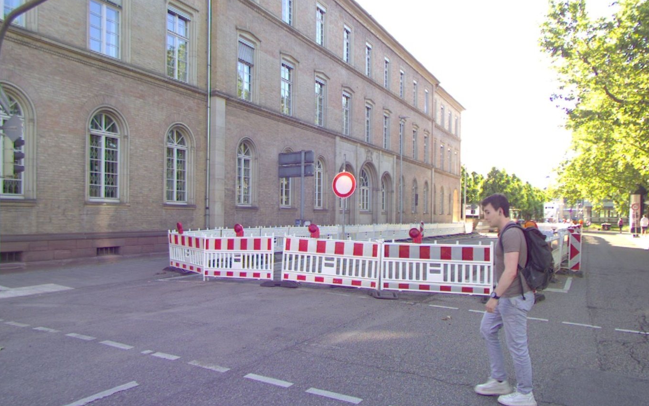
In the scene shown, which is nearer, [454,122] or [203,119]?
[203,119]

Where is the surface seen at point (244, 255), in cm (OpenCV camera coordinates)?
(-265, 168, 1543)

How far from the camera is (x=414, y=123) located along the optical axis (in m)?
40.4

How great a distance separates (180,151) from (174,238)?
5681mm

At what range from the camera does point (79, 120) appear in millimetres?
13259

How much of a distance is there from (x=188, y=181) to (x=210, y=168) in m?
1.04

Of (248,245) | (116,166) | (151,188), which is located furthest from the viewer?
(151,188)

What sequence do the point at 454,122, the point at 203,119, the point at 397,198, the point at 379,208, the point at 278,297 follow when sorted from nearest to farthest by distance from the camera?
the point at 278,297 → the point at 203,119 → the point at 379,208 → the point at 397,198 → the point at 454,122

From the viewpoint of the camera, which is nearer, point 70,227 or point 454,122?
point 70,227

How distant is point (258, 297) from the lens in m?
8.30

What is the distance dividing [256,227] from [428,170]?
29835 millimetres

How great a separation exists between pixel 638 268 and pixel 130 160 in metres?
16.3

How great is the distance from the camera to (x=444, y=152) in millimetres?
50452

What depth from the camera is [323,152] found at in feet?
84.9

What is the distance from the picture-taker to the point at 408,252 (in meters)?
9.56

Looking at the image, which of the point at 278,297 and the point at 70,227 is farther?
the point at 70,227

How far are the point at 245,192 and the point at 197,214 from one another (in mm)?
3328

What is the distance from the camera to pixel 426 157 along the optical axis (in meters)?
43.4

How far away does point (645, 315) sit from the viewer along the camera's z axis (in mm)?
8146

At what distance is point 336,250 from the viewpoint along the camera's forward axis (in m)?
9.94

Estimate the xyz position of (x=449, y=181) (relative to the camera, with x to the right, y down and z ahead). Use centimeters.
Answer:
(1356, -218, 5254)

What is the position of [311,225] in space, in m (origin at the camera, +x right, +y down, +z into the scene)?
(-0.60, 0.92, 20.53)

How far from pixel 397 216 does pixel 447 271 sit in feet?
73.5
